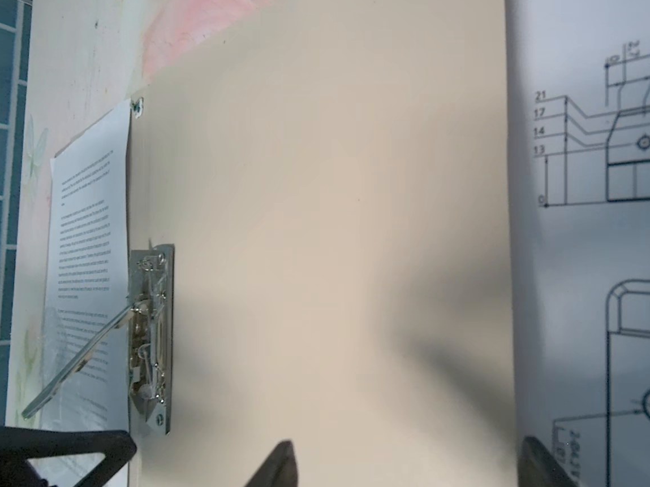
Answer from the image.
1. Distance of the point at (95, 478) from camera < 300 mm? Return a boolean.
True
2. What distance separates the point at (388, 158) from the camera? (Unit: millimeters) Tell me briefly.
The point at (388, 158) is at a depth of 131 mm.
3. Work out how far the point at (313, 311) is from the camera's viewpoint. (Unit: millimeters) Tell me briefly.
The depth of the point at (313, 311) is 156 mm.
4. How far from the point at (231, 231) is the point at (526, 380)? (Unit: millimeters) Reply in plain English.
Straight-line distance, the point at (526, 380) to the point at (231, 231): 153 mm.
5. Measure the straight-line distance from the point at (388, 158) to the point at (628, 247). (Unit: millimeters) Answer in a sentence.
Between the point at (388, 158) and the point at (628, 247), the distance is 77 mm.
